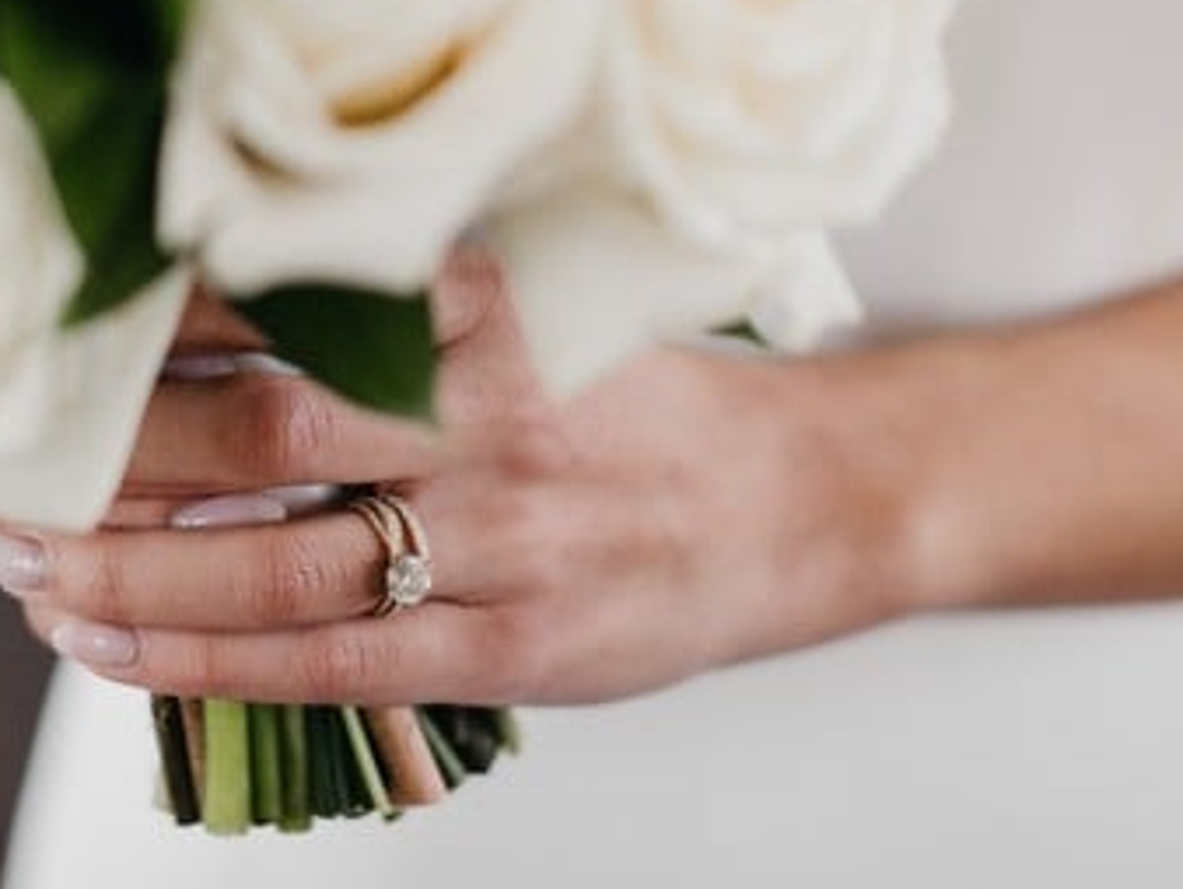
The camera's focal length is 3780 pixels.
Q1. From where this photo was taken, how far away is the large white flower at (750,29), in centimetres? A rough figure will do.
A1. The camera is 41 cm from the large white flower at (750,29).

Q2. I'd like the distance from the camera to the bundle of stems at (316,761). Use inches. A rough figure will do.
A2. 23 in, roughly.

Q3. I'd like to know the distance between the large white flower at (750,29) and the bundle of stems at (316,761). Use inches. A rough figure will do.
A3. Estimated: 8 in.

